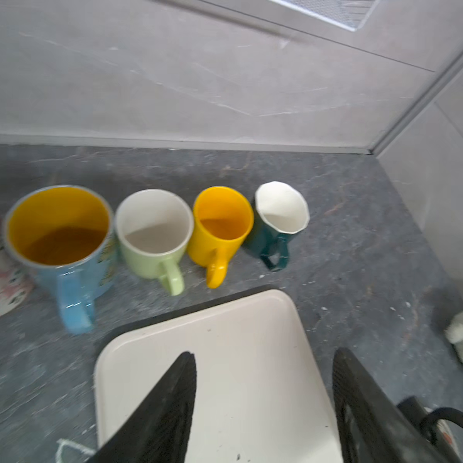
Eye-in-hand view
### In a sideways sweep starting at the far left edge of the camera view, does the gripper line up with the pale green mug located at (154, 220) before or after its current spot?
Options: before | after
before

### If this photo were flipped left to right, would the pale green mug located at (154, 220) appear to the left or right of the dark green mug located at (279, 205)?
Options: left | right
right

